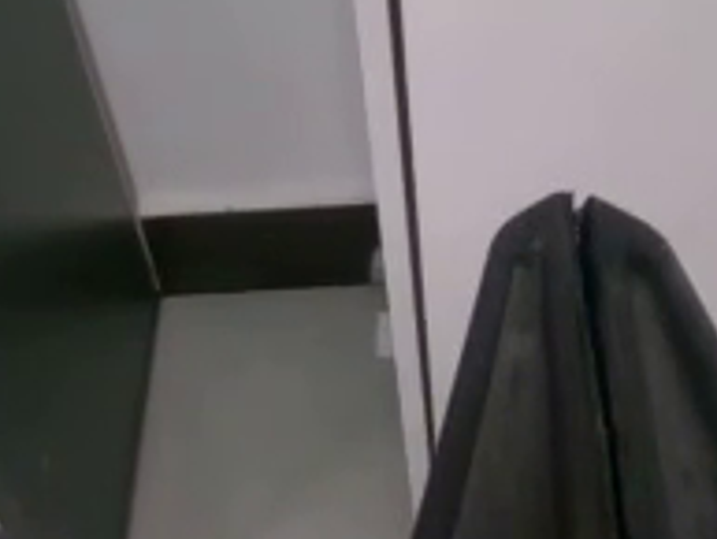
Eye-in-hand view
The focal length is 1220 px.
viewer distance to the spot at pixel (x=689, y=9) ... 33.8 centimetres
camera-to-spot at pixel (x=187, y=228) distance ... 74.0 centimetres
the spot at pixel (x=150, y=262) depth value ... 75.9 centimetres
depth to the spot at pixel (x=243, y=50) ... 65.2 centimetres
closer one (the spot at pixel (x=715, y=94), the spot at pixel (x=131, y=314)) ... the spot at pixel (x=715, y=94)
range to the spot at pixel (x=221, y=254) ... 75.5 centimetres
